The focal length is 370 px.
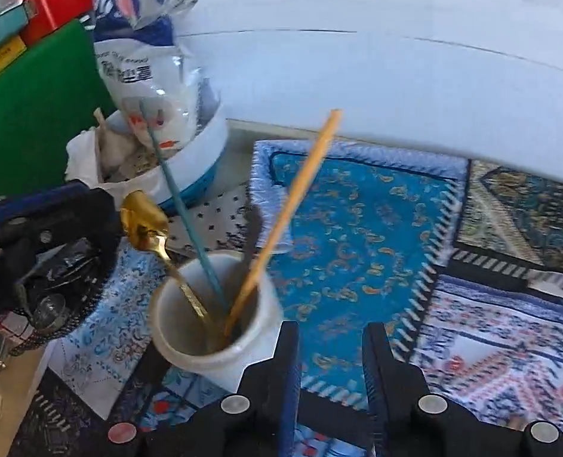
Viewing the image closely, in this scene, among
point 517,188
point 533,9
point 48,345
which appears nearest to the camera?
point 533,9

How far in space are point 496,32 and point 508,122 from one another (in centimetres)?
8.7

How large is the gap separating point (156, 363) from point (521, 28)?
0.434 metres

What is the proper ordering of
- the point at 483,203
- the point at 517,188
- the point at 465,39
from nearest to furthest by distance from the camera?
the point at 465,39, the point at 517,188, the point at 483,203

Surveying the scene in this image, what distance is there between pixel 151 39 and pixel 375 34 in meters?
0.195

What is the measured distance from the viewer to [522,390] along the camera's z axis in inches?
9.05

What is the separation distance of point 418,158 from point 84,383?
0.423m

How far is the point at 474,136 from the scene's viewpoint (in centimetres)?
30.6

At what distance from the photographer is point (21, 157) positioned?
1.228ft

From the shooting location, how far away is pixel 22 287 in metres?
0.334

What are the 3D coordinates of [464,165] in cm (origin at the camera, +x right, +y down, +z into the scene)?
(17.3, -6.2, 31.6)

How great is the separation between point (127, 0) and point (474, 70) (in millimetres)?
293

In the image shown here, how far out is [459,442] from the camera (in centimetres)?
5.8

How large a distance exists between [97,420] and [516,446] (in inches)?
14.68

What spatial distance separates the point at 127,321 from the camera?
370 mm

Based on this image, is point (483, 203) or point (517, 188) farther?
point (483, 203)

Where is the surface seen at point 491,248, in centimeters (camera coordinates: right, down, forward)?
(20.5, 1.8, 31.8)

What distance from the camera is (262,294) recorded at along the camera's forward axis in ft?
0.790

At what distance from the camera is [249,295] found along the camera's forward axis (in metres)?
0.251

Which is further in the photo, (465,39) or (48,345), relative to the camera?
(48,345)

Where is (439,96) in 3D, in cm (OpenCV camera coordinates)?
(14.1, -12.2, 29.8)

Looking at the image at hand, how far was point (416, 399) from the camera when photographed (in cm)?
7.5

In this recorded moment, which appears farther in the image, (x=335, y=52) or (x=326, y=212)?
(x=326, y=212)
